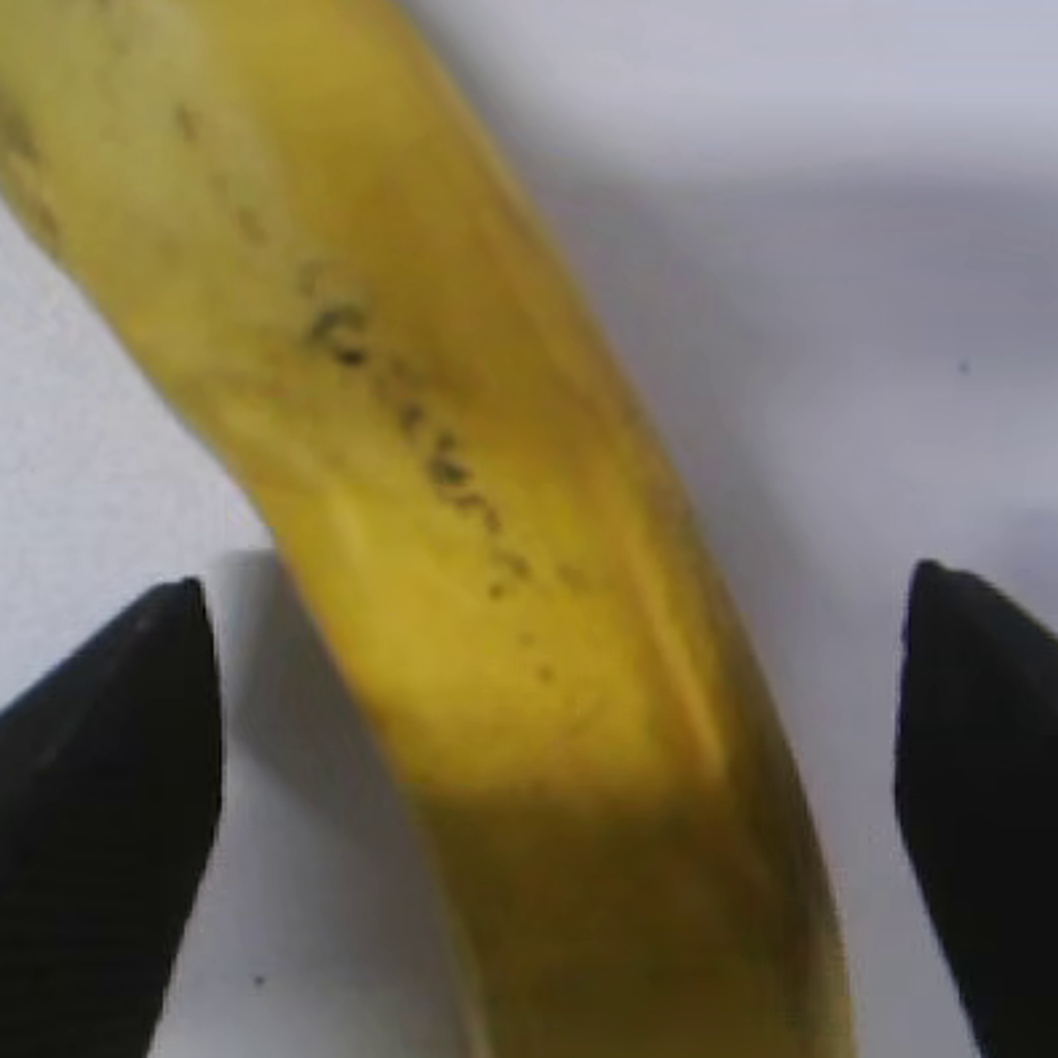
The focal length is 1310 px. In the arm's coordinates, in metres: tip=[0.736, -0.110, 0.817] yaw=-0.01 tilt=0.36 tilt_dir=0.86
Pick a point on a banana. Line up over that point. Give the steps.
Banana: pixel (380, 332)
Going straight down, the gripper lands at: (563, 667)
Error right in the image ~ -0.017 m
Error up in the image ~ 0.033 m
Image right, in the arm's axes = (cos(yaw), sin(yaw)) = (cos(-0.01), sin(-0.01)) = (1.000, -0.010)
Image up, in the arm's axes = (-sin(yaw), cos(yaw)) = (0.010, 1.000)
Move = error right * image right + error up * image up = -0.017 * (1.000, -0.010) + 0.033 * (0.010, 1.000) = (-0.017, 0.033) m
Target = tip + move = (0.736, -0.110) + (-0.017, 0.033) = (0.719, -0.077) m
Length of the move = sqrt((-0.017)**2 + 0.033**2) = 0.037 m
Lined up already (within 0.02 m)? 0.037 >= 0.02, so no
